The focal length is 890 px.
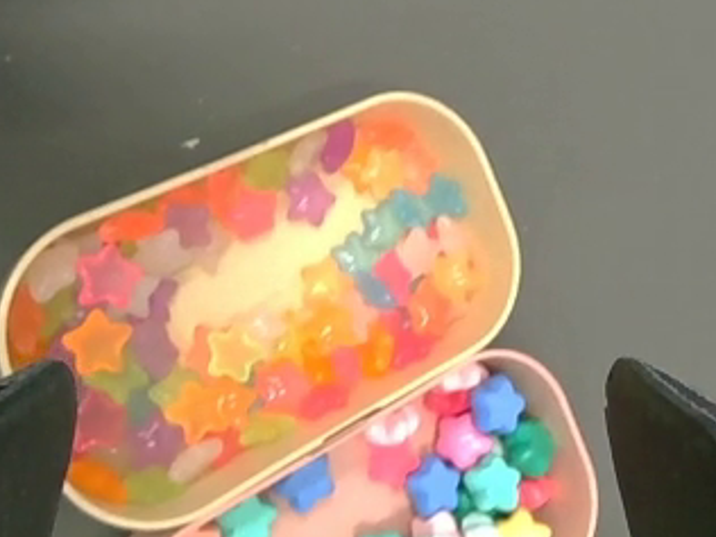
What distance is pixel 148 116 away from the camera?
0.325 meters

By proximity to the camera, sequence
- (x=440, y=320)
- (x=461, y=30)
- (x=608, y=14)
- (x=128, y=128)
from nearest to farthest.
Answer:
(x=128, y=128) < (x=440, y=320) < (x=461, y=30) < (x=608, y=14)

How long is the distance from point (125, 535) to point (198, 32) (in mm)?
186

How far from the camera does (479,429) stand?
35.9 cm

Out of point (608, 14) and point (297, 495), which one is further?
point (608, 14)

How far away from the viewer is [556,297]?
40.8cm

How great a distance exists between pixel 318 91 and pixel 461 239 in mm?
83

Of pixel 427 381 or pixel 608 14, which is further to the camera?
pixel 608 14

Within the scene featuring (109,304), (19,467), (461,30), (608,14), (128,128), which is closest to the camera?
(19,467)

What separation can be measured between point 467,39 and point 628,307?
0.150 metres

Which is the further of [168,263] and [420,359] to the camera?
[420,359]

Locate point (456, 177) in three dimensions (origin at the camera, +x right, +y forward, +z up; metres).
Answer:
(0.039, 0.353, 0.036)

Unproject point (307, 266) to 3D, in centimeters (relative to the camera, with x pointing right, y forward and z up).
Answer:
(-2.0, 34.3, 0.1)

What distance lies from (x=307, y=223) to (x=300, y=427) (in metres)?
0.078

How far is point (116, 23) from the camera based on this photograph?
0.321 meters

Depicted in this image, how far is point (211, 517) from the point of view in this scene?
0.930 ft

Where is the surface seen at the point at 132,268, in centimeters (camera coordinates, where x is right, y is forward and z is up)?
(-7.5, 29.5, 0.0)

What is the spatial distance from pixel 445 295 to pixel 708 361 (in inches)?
6.93

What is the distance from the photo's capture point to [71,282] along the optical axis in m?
0.281

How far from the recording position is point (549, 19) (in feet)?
1.365

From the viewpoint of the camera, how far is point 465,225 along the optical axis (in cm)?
36.0

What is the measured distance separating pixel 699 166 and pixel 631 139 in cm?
4.8

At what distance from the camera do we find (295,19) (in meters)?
0.355
